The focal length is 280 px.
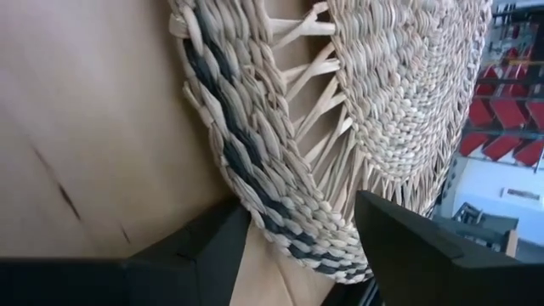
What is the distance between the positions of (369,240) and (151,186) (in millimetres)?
70

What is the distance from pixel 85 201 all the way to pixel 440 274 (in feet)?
0.266

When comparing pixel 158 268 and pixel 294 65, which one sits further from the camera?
pixel 294 65

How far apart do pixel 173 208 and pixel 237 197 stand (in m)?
0.023

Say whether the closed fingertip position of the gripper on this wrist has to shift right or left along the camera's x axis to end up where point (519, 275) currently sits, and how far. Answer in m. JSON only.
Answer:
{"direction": "right", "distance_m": 0.028}

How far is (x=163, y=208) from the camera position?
0.078m

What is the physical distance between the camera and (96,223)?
0.214 ft

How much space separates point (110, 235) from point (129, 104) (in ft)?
0.108

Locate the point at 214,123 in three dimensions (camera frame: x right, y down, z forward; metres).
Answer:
(-0.017, -0.009, 0.079)

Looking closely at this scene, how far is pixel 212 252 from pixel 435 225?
0.059 metres

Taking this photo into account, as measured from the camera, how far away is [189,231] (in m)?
0.069

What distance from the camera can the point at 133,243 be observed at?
2.90 inches

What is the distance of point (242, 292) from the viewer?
111 millimetres

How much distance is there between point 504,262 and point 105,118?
0.298 feet

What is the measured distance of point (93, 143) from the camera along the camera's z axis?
0.200 ft

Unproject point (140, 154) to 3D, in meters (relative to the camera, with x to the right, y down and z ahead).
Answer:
(-0.034, 0.000, 0.070)

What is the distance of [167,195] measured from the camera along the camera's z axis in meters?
0.078

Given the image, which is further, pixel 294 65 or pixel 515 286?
pixel 294 65

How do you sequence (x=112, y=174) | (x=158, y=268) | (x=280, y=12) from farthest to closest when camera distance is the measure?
(x=280, y=12) → (x=112, y=174) → (x=158, y=268)

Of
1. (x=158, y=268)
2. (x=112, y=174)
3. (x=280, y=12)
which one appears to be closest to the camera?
(x=158, y=268)

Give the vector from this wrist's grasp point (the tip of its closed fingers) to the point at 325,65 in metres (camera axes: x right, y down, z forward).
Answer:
(0.011, -0.055, 0.004)

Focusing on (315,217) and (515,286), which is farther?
(315,217)

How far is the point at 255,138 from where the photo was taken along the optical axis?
8.7 centimetres

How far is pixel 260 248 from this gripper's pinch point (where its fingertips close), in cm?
2.7

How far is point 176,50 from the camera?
0.073m

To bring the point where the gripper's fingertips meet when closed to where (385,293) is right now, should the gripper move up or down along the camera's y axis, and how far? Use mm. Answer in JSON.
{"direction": "down", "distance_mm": 23}

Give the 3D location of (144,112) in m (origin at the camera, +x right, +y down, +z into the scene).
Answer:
(-0.032, -0.011, 0.068)
